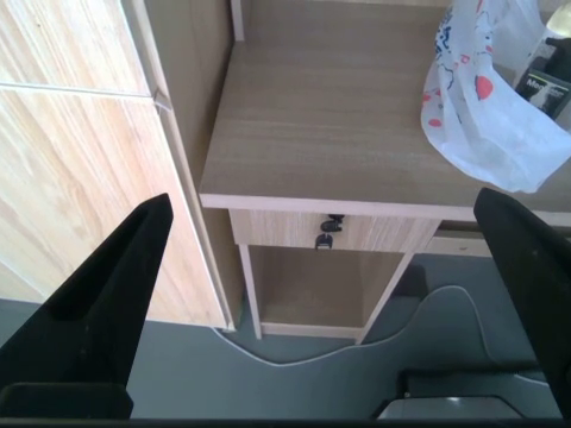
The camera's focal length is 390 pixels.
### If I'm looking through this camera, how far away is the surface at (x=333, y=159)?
0.508 metres.

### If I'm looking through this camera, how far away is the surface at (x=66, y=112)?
0.435 metres.

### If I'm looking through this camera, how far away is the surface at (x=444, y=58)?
0.526 metres.

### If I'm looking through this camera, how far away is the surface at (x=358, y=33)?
0.677 metres.

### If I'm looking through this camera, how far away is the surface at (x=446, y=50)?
0.525 metres.

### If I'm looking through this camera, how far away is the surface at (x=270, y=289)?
1.013 metres.

